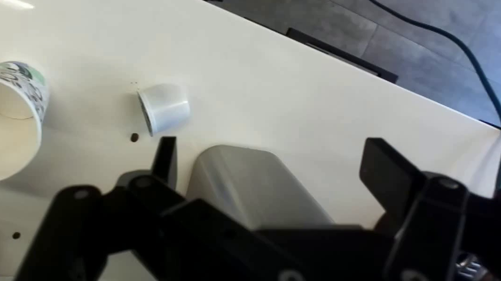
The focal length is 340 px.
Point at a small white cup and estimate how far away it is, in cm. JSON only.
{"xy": [164, 101], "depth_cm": 36.1}
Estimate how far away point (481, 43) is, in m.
1.474
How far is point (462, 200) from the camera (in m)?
0.107
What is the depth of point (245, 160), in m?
0.392
